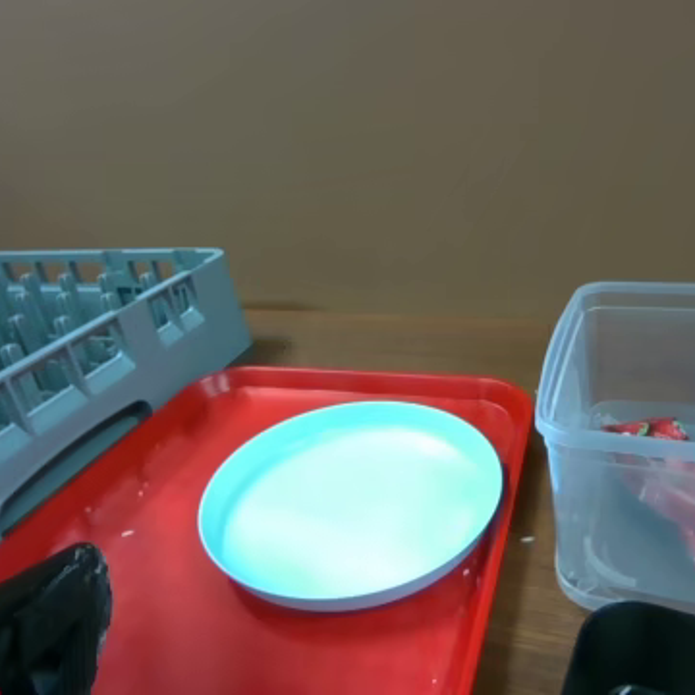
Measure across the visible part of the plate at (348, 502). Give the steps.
Actual size ≈ 17.9 cm
Edge pixels: (204, 543), (500, 469)
Size in the image = √((500 - 204)² + (543 - 469)²) = 305 px
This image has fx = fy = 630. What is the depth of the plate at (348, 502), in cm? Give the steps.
Depth = focal length × actual size / size in the image = 630 × 17.9 / 305 = 37.0 cm
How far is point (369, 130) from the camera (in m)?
0.599
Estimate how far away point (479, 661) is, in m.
0.289
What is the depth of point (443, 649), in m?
0.294
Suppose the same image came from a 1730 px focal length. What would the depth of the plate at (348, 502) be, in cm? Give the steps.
Depth = focal length × actual size / size in the image = 1730 × 17.9 / 305 = 101.5 cm
